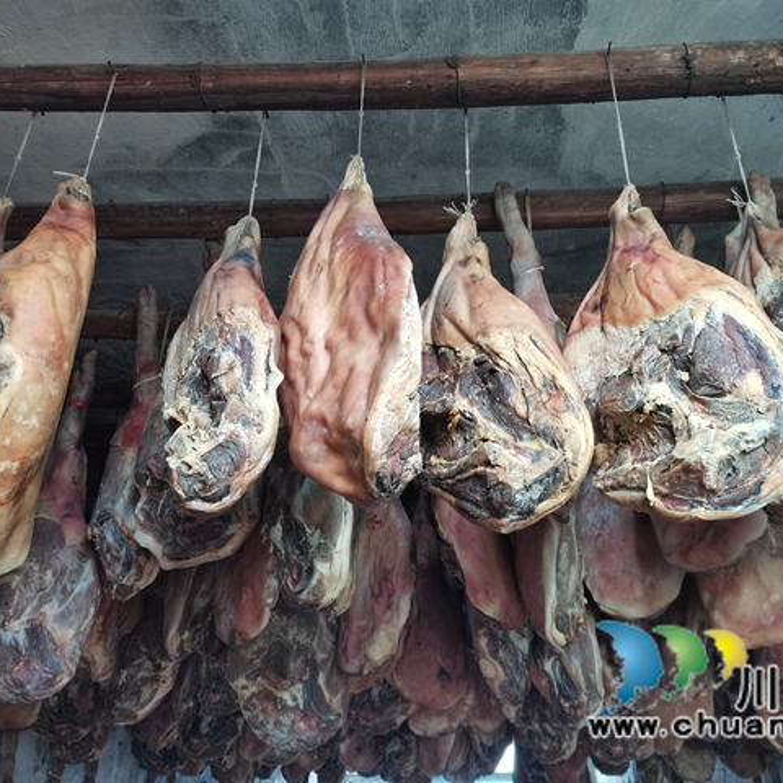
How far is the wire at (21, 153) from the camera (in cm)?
145.6
